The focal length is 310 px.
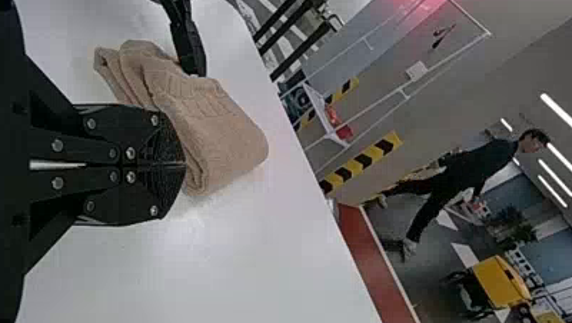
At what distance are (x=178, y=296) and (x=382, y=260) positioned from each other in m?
2.86

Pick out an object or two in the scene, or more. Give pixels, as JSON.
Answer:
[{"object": "towel", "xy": [220, 139]}]

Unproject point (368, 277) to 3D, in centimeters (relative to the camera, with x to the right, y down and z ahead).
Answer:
(64.5, 91.6, 241.9)

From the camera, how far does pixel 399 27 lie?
2352mm

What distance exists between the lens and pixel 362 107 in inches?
96.07

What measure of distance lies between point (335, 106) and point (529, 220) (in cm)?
1312.1

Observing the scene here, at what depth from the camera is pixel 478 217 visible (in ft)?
40.61

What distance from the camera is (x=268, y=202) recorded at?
48.5cm

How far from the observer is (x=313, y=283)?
1.465 feet

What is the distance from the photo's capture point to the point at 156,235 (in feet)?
1.02

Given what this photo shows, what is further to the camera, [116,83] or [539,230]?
[539,230]

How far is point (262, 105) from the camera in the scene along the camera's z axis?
68.2cm

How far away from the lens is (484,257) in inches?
330.71

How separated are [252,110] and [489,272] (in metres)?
4.48

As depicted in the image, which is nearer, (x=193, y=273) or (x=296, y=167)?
(x=193, y=273)

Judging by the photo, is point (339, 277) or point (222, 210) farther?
point (339, 277)

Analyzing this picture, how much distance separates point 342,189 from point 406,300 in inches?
46.58

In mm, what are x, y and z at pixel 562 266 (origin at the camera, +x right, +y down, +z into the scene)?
(10413, 3960, 11469)
